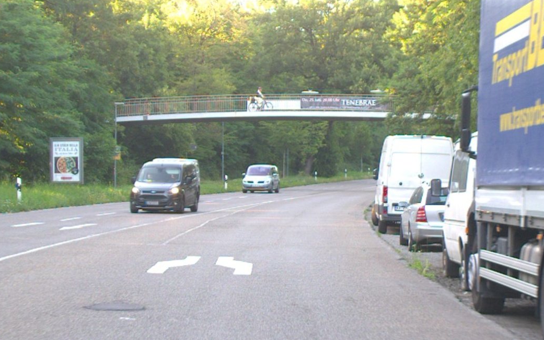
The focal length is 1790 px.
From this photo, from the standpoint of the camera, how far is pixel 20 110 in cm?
7776

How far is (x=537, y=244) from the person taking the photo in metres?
19.3

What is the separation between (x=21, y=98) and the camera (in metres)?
78.5

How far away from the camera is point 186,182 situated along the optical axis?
6112cm

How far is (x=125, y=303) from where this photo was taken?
63.9ft

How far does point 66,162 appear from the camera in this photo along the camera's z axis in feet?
252

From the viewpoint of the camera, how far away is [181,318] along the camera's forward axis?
59.3 feet
